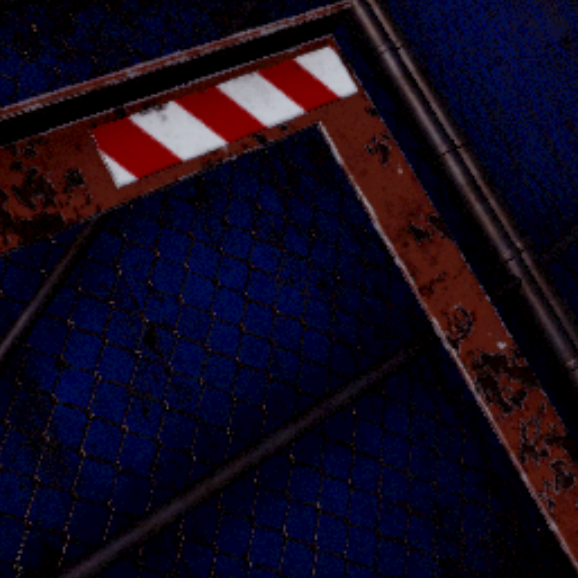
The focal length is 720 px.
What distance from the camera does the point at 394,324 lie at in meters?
1.82

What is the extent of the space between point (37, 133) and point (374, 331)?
0.95 meters

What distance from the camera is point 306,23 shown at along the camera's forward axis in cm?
137

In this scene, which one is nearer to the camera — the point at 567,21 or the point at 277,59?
the point at 277,59

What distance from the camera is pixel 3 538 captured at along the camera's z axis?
4.37 ft

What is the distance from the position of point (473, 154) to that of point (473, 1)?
3.27ft

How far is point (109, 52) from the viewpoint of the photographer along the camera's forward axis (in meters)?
1.67

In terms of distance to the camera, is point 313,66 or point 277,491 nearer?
point 313,66

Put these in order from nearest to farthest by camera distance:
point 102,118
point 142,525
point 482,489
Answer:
point 102,118 < point 142,525 < point 482,489

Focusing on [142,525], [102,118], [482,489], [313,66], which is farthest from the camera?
[482,489]

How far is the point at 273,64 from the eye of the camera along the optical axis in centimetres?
142

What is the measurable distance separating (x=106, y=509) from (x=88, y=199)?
61cm

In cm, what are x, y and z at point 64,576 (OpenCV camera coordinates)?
(-40, 50, 127)

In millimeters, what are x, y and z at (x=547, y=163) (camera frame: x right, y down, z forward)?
(871, -436, 2467)

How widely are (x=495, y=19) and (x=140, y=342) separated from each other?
78.0 inches

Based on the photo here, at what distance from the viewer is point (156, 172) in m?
1.25

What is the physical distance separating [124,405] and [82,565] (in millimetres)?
318

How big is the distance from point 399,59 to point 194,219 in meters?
0.73

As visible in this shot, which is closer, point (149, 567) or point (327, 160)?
point (149, 567)

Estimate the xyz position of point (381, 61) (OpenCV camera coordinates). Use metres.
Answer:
(0.25, -0.62, 1.92)

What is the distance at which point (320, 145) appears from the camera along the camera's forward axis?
1865 mm

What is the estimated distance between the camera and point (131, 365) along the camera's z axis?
1.51m

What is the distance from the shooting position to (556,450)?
1.46m
